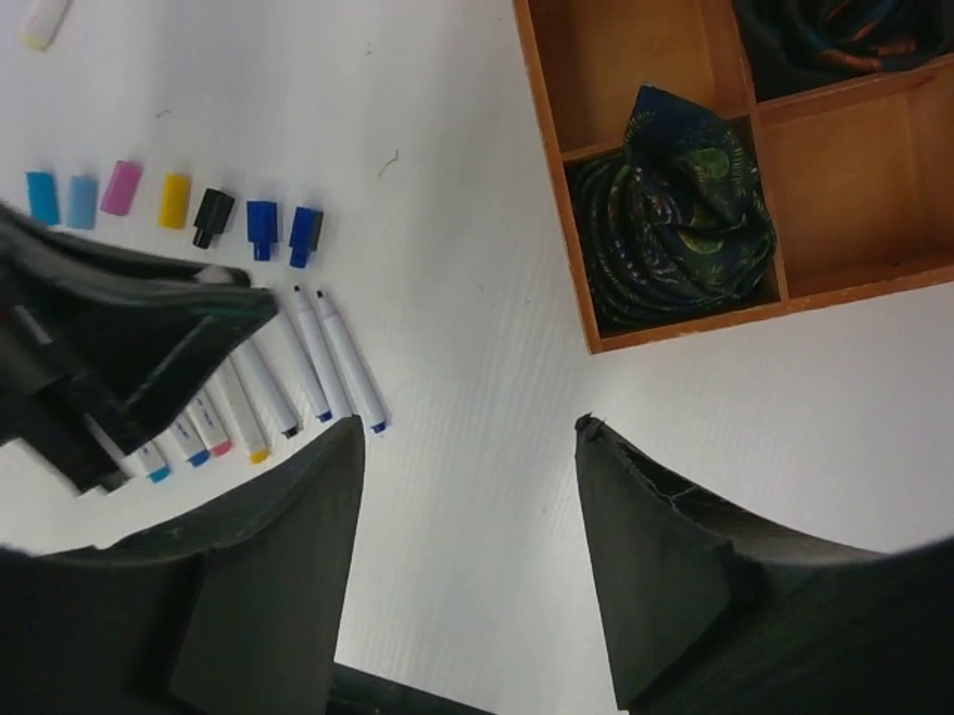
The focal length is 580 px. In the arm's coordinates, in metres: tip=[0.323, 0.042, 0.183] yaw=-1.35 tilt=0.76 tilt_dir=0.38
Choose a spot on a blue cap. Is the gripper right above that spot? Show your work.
Blue cap: at (263, 212)
Where the gripper would land: (517, 345)
Gap right in the image: about -0.141 m
Gap up in the image: about 0.073 m
Image right, in the arm's axes = (cos(yaw), sin(yaw)) = (cos(-1.35), sin(-1.35)) = (0.219, -0.976)
Image up, in the arm's axes = (-sin(yaw), cos(yaw)) = (0.976, 0.219)
Move = gap right * image right + gap up * image up = -0.141 * (0.219, -0.976) + 0.073 * (0.976, 0.219) = (0.040, 0.154) m
Target = tip + move = (0.323, 0.042) + (0.040, 0.154) = (0.363, 0.196) m
Length of the move = sqrt(0.040^2 + 0.154^2) = 0.159 m
Lined up (within 0.02 m)? 0.159 >= 0.02, so no
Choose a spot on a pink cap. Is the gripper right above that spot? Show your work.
Pink cap: at (117, 200)
Where the gripper would land: (517, 345)
Gap right in the image: about -0.232 m
Gap up in the image: about 0.081 m
Image right, in the arm's axes = (cos(yaw), sin(yaw)) = (cos(-1.35), sin(-1.35)) = (0.219, -0.976)
Image up, in the arm's axes = (-sin(yaw), cos(yaw)) = (0.976, 0.219)
Move = gap right * image right + gap up * image up = -0.232 * (0.219, -0.976) + 0.081 * (0.976, 0.219) = (0.028, 0.244) m
Target = tip + move = (0.323, 0.042) + (0.028, 0.244) = (0.351, 0.286) m
Length of the move = sqrt(0.028^2 + 0.244^2) = 0.246 m
Lined up (within 0.02 m)? 0.246 >= 0.02, so no
